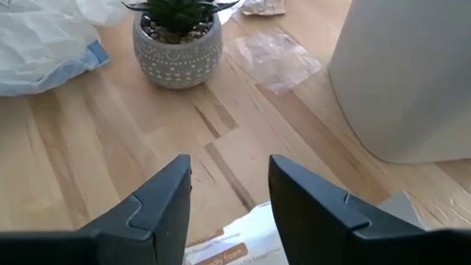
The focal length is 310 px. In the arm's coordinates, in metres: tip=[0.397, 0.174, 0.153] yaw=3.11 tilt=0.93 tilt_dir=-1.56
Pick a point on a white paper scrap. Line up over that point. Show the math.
White paper scrap: at (219, 254)
Going straight down, the gripper lands at: (229, 249)
Error right in the picture ≈ -0.009 m
Error up in the picture ≈ -0.004 m
Picture right, in the arm's axes = (cos(yaw), sin(yaw)) = (cos(3.11), sin(3.11)) = (-1.000, 0.032)
Picture up, in the arm's axes = (-sin(yaw), cos(yaw)) = (-0.032, -1.000)
Move = error right × picture right + error up × picture up = -0.009 × (-1.000, 0.032) + (-0.004) × (-0.032, -1.000) = (0.009, 0.004) m
Target = tip + move = (0.397, 0.174) + (0.009, 0.004) = (0.406, 0.178) m
Length of the move = √(0.009² + 0.004²) = 0.010 m
Already lined up (within 0.02 m)? 0.010 < 0.02, so yes
